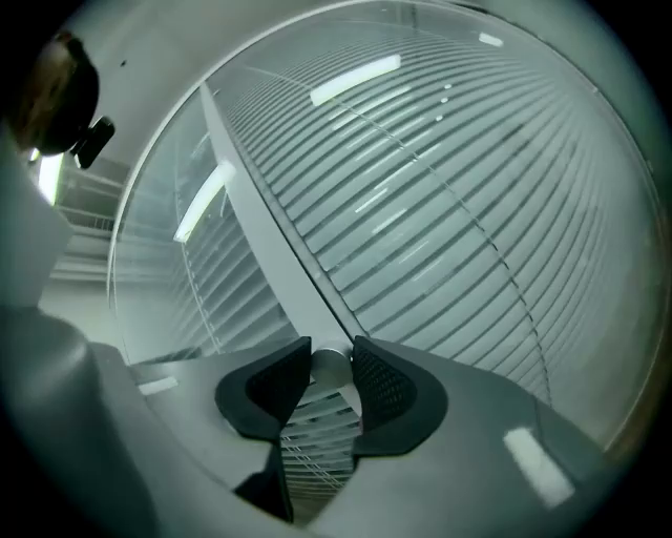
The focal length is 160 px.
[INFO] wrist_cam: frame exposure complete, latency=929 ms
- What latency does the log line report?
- 929 ms
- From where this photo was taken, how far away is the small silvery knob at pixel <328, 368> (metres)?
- 0.109 m
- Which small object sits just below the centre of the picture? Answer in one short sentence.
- It is a small, round, silvery knob.
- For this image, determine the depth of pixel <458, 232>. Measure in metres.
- 0.117 m
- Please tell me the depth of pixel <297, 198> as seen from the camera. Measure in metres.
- 0.157 m
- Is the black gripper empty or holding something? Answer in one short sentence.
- The gripper is holding something.
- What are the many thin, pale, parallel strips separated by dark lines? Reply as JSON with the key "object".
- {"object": "slats"}
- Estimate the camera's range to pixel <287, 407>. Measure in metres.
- 0.077 m
